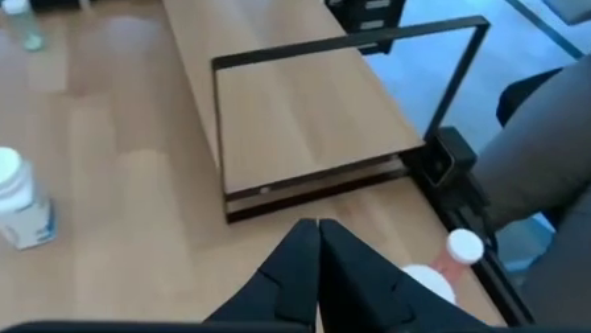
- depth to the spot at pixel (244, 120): 41cm.
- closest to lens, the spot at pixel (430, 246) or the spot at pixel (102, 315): The spot at pixel (102, 315).
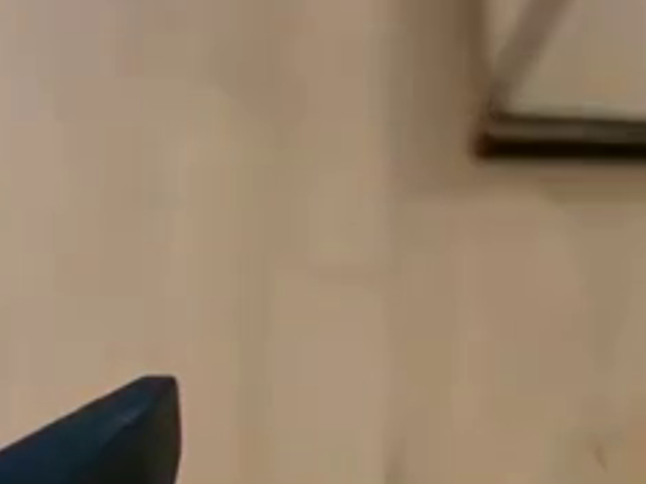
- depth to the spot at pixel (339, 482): 36cm.
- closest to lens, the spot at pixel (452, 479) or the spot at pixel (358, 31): The spot at pixel (452, 479).
